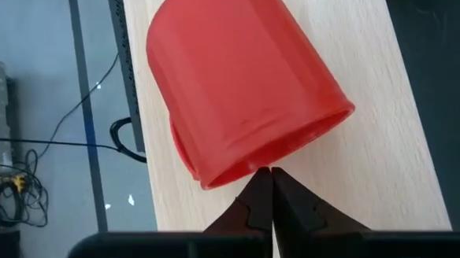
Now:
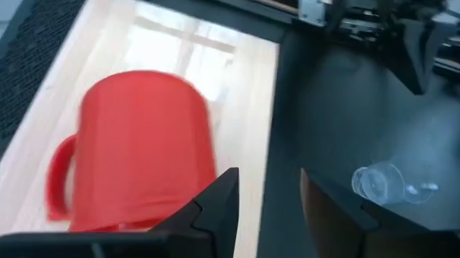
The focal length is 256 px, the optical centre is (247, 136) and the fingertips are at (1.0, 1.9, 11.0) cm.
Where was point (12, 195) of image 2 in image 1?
[164, 171]
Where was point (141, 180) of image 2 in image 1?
[236, 109]
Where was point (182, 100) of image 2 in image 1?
[239, 0]
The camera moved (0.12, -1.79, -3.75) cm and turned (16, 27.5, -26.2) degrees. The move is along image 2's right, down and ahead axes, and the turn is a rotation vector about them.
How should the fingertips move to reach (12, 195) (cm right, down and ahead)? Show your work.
In image 1: (164, 171)
Lens distortion: small
Without the rotation = (164, 171) rotated by (-16, -27.5, 26.2) degrees = (-56, 178)
Parallax in x = -56 − 12 = -68 px
Pixels from centre = -56 − 247 = -303 px
Depth = (focal length × move right − pixels from centre × move ahead) ÷ parallax = (256 × 0.12 − (-303) × (-3.75)) ÷ (-68) = (30.72 − 1136.25) ÷ (-68) = -1105.53 ÷ (-68) = 16.3 cm
Right of the camera ≈ -15.2 cm
Down from the camera ≈ 3.8 cm
From the fingertips = (right, down, depth) − fingertips = (-15.2, 3.8, 16.3) − (1.0, 1.9, 11.0) = (-16.2, 1.9, 5.3) cm
Is that point where the fingertips would close? no
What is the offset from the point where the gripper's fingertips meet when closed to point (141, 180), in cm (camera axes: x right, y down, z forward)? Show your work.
In image 1: (236, 109)
Lens distortion: small
Without the rotation = (236, 109) rotated by (-16, -27.5, 26.2) degrees = (101, 147)
Parallax in x = 101 − 141 = -40 px
Pixels from centre = 101 − 247 = -146 px
Depth = (focal length × move right − pixels from centre × move ahead) ÷ parallax = (256 × 0.12 − (-146) × (-3.75)) ÷ (-40) = (30.72 − 547.5) ÷ (-40) = -516.78 ÷ (-40) = 12.9 cm
Right of the camera = (x − centre x) × depth ÷ focal length = (141 − 247) × 12.9 ÷ 256 = -5.3 cm
Down from the camera = (y − centre y) × depth ÷ focal length = (180 − 136) × 12.9 ÷ 256 = 2.2 cm
From the fingertips = (right, down, depth) − fingertips = (-5.3, 2.2, 12.9) − (1.0, 1.9, 11.0) = (-6.3, 0.3, 1.9) cm
Is that point where the fingertips would close? no
